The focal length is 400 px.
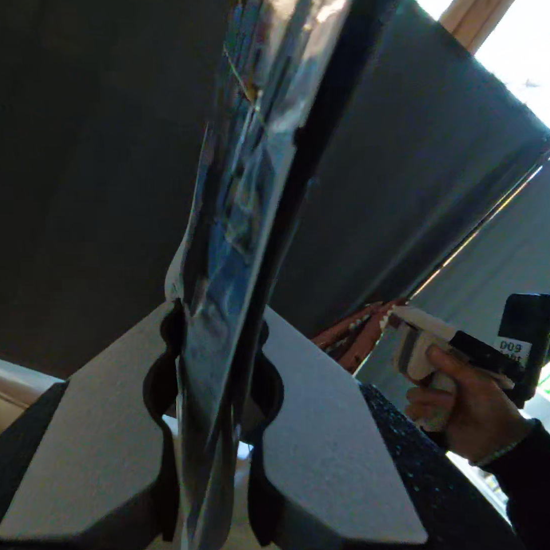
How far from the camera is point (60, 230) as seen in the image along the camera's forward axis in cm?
134.6

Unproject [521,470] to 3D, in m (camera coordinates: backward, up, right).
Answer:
(-0.400, -0.192, 0.233)

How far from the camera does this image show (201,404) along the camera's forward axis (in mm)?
101

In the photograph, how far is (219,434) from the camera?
0.312 feet

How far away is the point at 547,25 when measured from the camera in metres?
2.88

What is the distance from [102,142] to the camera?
130.9cm

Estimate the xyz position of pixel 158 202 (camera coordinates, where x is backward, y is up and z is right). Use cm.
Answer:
(-142.3, 23.9, -41.9)

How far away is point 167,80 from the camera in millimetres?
1318

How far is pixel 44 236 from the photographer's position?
4.386 feet

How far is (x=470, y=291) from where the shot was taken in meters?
1.93

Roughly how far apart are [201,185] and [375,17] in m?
0.09

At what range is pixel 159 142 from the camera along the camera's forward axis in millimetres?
1366

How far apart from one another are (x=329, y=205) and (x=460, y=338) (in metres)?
1.17

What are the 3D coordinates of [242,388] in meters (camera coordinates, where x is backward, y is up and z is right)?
(-0.088, -0.026, -0.008)
